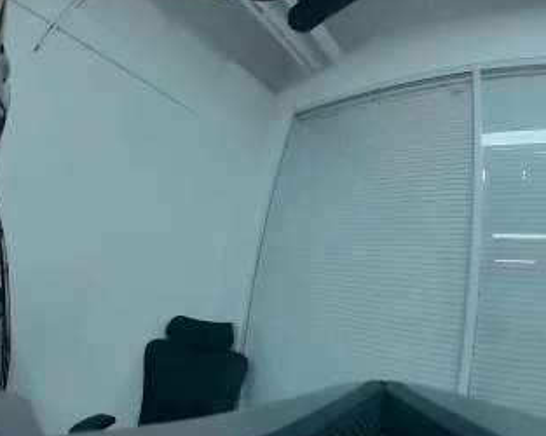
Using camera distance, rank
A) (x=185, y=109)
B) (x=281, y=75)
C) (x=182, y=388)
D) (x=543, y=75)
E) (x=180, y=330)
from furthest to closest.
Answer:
(x=281, y=75), (x=185, y=109), (x=180, y=330), (x=182, y=388), (x=543, y=75)

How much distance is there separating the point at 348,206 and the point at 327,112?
65.1cm

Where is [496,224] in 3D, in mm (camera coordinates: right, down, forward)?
(714, -1, 654)

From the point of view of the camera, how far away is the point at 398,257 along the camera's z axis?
88.5 cm

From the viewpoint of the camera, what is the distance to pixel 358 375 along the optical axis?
2.786 ft

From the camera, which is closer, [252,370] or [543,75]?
[543,75]

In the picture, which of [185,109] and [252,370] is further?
[185,109]

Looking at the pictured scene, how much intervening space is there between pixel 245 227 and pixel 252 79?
1.013 metres

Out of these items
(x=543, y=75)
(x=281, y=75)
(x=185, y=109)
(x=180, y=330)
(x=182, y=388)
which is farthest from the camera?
(x=281, y=75)

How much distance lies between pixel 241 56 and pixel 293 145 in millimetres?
794

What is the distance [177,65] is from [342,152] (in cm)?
111.0

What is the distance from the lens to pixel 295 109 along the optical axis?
1646 mm

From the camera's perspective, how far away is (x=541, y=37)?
2.255 ft

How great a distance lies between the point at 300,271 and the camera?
48.00 inches

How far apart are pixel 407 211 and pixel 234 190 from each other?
1.096 m

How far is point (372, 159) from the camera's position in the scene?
3.704ft

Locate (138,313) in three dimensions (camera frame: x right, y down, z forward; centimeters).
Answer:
(-71.1, 45.2, 135.5)

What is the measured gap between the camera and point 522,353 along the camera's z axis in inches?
18.43

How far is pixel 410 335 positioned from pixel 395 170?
2.228 ft

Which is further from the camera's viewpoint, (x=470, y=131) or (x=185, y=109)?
(x=185, y=109)

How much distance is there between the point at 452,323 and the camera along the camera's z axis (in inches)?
26.10

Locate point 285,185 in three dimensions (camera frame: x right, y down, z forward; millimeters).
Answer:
(63, -177, 1500)

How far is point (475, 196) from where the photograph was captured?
0.734 metres
